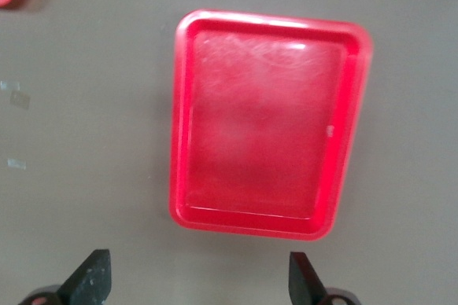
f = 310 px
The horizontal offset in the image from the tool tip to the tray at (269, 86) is 8.3 centimeters to the right.
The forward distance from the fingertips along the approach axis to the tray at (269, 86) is 30.9 centimeters.
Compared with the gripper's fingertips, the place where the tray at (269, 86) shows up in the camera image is higher.
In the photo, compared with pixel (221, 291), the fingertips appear higher.
